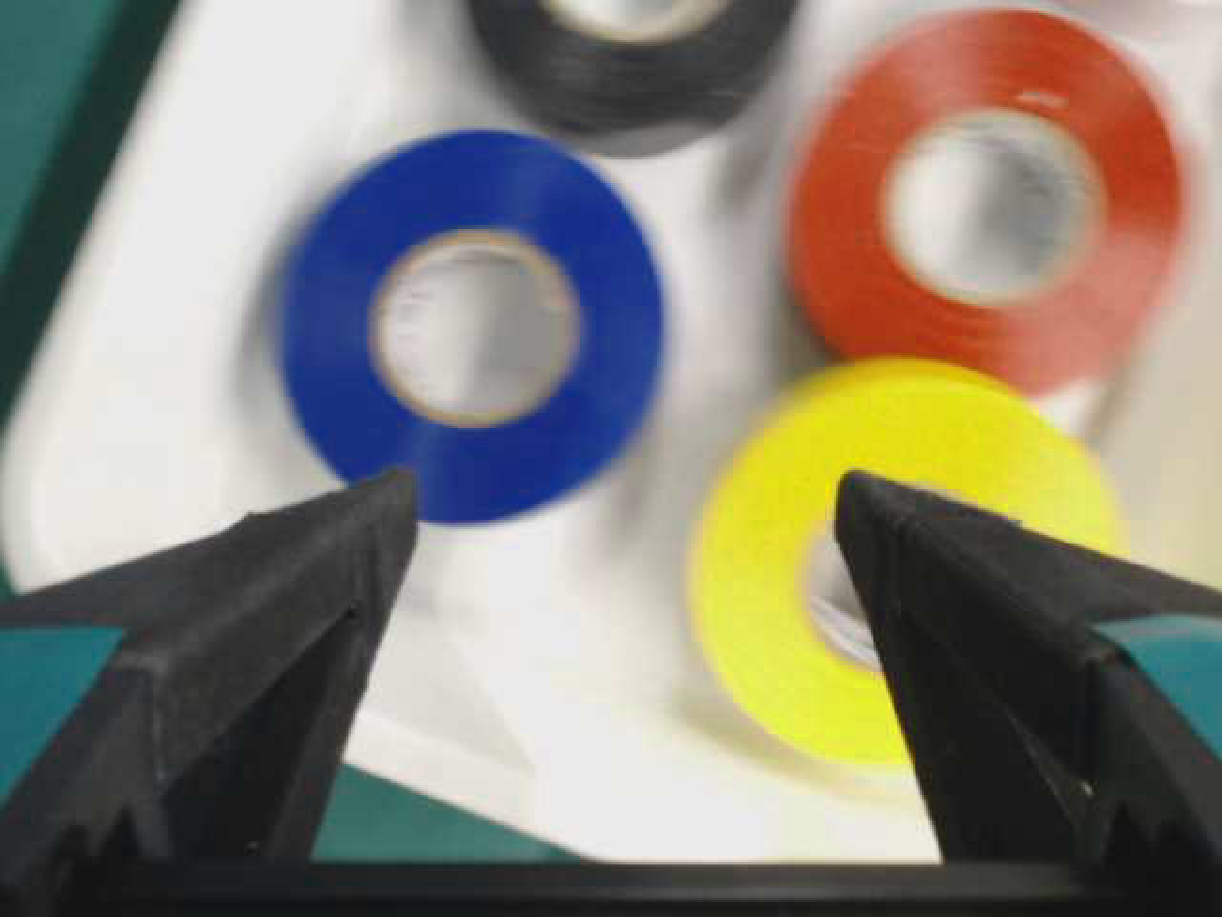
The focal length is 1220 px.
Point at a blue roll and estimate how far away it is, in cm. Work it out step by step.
Position in the image: (468, 180)
Endpoints: (296, 414), (643, 241)
Span in the image = √((643 - 296)² + (414 - 241)²) = 388 px
True span ≈ 7.1 cm
Distance = focal length × true span / span in the image = 1220 × 7.1 / 388 = 22.3 cm
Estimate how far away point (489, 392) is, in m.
0.24
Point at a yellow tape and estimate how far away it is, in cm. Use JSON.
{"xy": [919, 421], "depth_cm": 20.7}
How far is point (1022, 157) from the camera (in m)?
0.23
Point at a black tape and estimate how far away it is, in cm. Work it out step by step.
Position in the image: (587, 85)
Endpoints: (497, 67), (770, 67)
Span in the image = 770 - 497 = 273 px
True span ≈ 4.9 cm
Distance = focal length × true span / span in the image = 1220 × 4.9 / 273 = 21.9 cm
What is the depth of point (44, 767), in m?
0.09
